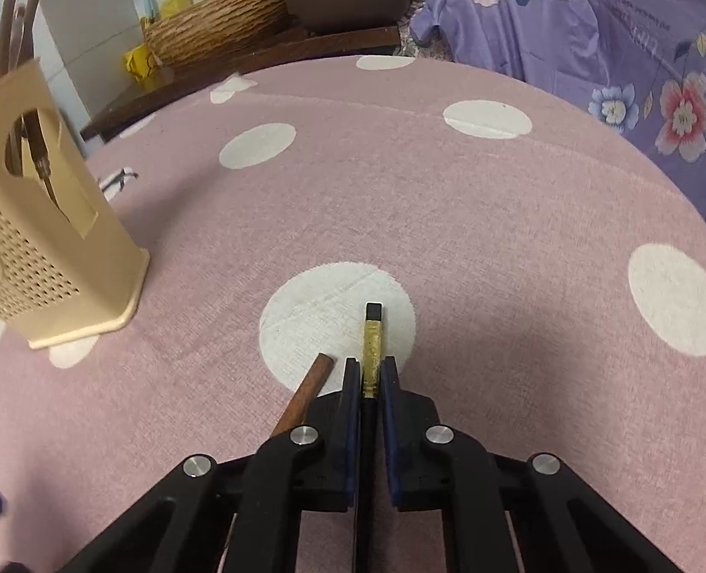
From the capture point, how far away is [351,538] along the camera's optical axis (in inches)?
3.82

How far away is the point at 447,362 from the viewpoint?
0.130m

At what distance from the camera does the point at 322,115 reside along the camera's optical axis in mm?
274

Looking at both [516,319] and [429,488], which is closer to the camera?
[429,488]

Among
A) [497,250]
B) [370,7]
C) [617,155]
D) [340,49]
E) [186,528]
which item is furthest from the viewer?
[340,49]

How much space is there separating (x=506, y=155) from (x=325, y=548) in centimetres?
23.4

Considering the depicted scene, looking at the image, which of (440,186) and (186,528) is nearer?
(186,528)

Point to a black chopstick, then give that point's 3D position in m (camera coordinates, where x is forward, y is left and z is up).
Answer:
[373,334], at (0.136, -0.008, -0.019)

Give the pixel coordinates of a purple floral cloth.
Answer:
[679, 58]

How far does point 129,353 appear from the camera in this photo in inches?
6.38

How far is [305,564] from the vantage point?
9.3 centimetres

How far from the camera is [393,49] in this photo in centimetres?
52.4

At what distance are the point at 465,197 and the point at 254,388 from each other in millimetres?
147

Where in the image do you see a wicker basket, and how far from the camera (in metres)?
(216, 30), 0.511 metres

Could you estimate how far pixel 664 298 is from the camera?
4.70 inches

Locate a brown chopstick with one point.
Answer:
(306,395)

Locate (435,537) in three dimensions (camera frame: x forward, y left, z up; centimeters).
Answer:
(9.2, -2.7, -8.5)

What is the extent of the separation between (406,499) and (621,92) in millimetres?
797

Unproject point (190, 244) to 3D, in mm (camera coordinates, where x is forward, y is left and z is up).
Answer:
(203, 104, 26)

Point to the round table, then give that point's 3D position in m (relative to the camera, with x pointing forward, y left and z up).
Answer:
(482,210), at (0.174, -0.069, 0.041)

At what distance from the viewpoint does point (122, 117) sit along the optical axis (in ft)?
1.972
